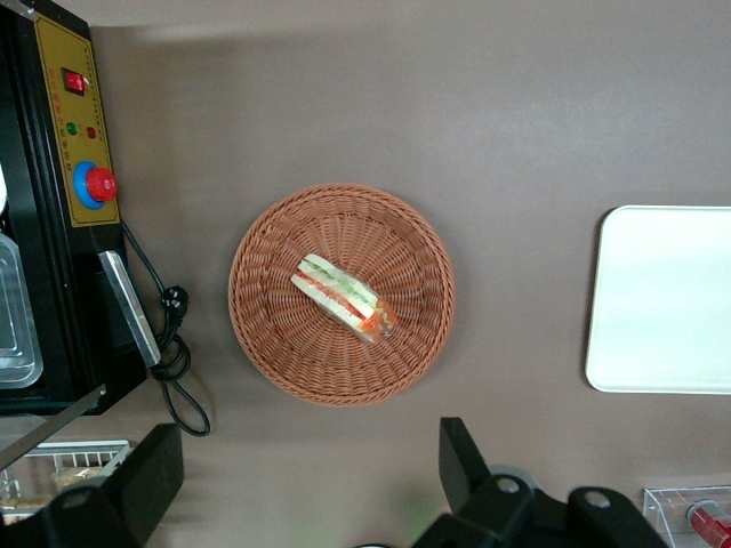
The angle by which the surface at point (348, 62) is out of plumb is 90°.
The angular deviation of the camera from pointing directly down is 10°.
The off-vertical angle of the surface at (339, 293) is 40°.
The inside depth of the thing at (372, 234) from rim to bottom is 0.044 metres.
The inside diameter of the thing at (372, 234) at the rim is 0.274 metres.
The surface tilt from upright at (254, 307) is 33°.
